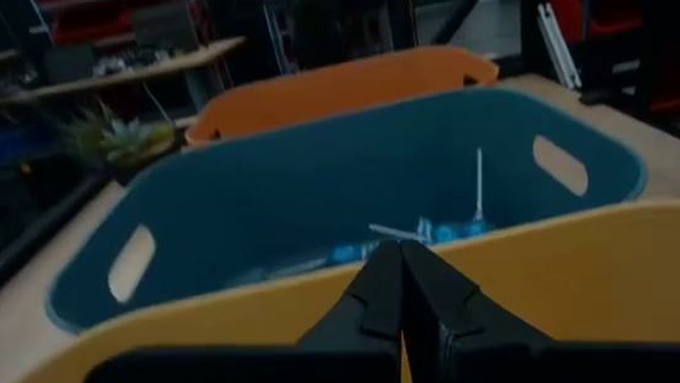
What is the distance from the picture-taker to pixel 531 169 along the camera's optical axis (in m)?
0.269

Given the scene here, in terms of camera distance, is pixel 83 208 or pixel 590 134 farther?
pixel 83 208

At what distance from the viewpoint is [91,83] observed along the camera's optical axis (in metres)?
2.489

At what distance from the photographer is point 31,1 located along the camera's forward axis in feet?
10.417

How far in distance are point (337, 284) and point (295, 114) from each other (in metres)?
0.363

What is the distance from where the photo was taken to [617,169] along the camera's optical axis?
7.14 inches

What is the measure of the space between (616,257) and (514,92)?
0.512 feet

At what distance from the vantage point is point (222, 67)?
2913 mm

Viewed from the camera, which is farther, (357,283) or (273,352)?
(357,283)

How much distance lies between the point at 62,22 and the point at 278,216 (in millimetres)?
3848

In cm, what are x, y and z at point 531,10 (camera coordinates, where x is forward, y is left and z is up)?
(63.7, -31.4, 29.6)

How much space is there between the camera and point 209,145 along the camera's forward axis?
30.9 cm

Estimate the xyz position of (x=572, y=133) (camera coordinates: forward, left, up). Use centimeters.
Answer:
(22.2, -13.3, 3.3)

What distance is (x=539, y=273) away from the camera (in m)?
0.153

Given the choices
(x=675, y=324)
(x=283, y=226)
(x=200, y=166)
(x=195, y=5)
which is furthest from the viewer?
(x=195, y=5)

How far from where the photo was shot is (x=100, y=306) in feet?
0.674

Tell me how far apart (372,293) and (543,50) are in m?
0.709

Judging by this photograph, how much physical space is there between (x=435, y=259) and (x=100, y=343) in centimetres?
12.8

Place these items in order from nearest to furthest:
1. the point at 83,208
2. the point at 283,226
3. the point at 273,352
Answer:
the point at 273,352 < the point at 283,226 < the point at 83,208

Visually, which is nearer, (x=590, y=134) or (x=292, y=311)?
(x=292, y=311)

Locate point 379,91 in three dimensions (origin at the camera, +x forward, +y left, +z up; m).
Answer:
(0.487, -0.049, 0.122)

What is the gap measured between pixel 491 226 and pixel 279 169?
0.573ft

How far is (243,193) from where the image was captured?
327mm
